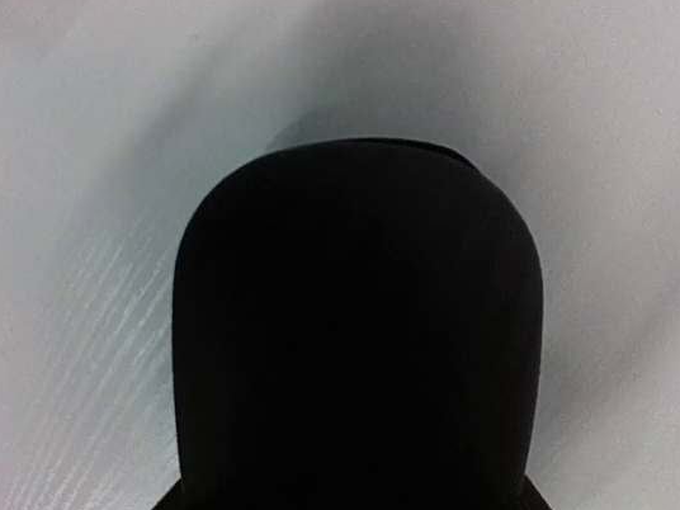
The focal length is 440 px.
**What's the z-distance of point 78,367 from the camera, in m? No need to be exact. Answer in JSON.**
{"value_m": 0.10}

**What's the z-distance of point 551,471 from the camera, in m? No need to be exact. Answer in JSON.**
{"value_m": 0.10}

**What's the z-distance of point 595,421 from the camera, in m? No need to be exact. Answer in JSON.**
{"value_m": 0.10}

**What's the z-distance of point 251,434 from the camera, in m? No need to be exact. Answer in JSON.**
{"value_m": 0.06}

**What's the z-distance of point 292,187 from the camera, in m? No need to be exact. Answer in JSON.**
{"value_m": 0.07}

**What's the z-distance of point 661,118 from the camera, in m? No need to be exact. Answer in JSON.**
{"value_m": 0.09}

